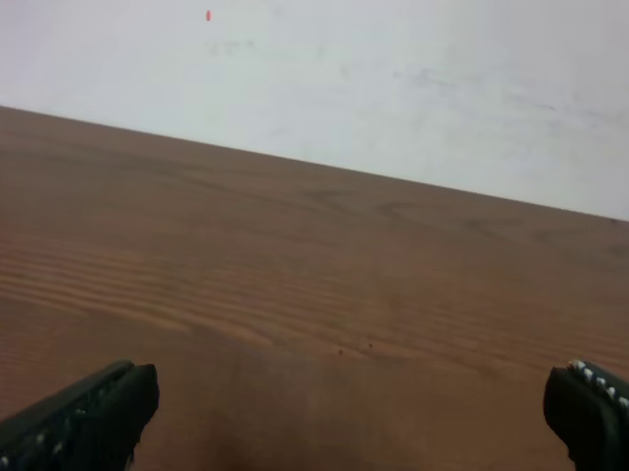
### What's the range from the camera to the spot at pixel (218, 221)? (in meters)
About 0.454 m.

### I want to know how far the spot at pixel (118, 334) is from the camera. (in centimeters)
About 31.3 cm.

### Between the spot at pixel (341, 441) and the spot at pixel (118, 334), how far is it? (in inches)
About 6.8 in.

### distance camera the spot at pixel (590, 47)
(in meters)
About 0.496 m.

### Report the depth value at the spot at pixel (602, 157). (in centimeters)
About 56.0 cm.

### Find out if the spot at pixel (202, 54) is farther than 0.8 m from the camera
Nope.

